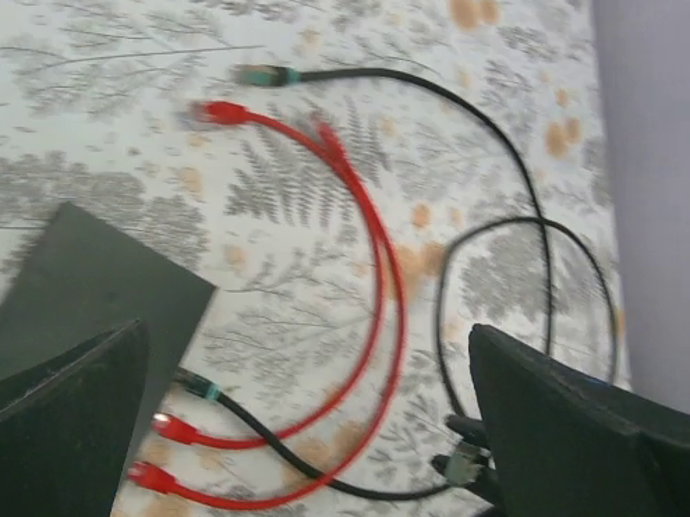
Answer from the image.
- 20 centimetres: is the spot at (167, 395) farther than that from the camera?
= Yes.
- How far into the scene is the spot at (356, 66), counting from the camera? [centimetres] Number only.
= 44
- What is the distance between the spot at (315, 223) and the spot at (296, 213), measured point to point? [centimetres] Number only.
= 2
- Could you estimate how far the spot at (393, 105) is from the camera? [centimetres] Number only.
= 47
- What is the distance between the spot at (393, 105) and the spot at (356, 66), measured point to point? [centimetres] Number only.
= 5
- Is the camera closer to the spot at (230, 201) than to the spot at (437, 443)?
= Yes.
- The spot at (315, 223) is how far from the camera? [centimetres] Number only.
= 41
